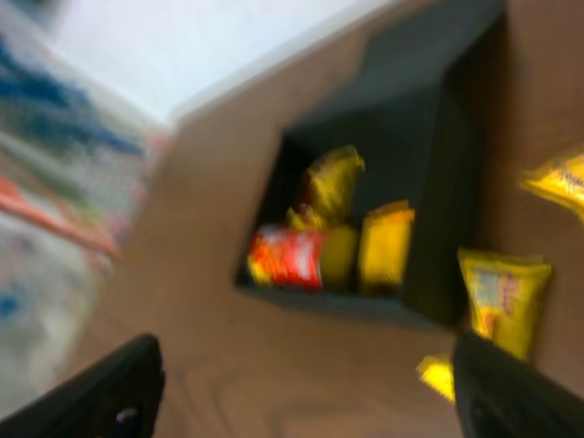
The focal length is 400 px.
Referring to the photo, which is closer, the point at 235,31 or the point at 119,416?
the point at 119,416

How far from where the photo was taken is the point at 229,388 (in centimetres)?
42.6

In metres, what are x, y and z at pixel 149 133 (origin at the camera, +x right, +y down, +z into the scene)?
(-0.375, -0.226, 1.043)

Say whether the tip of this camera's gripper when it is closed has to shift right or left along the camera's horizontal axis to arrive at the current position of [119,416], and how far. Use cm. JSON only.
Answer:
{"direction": "left", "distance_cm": 3.7}

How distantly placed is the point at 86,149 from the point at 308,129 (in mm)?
759

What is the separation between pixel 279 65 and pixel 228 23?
0.140 meters

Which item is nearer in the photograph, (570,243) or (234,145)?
(570,243)

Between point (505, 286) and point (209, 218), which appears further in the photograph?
point (209, 218)

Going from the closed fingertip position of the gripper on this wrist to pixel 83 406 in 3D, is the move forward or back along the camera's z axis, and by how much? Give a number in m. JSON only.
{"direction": "back", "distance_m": 0.029}

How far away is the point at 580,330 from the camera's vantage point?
0.741ft

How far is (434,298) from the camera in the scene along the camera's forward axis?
253 millimetres

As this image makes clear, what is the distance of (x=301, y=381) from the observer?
360 millimetres

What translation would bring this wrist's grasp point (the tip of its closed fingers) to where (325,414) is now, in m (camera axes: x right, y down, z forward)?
(0.026, 0.128, 0.233)

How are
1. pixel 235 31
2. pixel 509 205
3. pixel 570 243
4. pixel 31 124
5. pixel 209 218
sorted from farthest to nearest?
1. pixel 31 124
2. pixel 235 31
3. pixel 209 218
4. pixel 509 205
5. pixel 570 243

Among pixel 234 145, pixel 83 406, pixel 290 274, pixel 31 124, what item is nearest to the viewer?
pixel 83 406

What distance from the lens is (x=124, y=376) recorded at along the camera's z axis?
7.8 centimetres

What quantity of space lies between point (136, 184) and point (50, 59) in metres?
0.346

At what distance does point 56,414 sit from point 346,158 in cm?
37.5

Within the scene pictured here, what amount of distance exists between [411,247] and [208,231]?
1.335 feet

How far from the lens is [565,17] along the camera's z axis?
1.026 ft

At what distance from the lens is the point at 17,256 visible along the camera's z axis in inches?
34.38

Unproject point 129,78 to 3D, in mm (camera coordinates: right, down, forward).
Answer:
(-384, -333, 938)

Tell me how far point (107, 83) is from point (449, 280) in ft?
3.255

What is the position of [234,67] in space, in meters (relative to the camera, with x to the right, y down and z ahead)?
(-0.114, -0.299, 0.780)

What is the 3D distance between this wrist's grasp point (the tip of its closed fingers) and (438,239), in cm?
19.4

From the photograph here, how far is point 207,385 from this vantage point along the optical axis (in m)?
0.455

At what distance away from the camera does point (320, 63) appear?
560mm
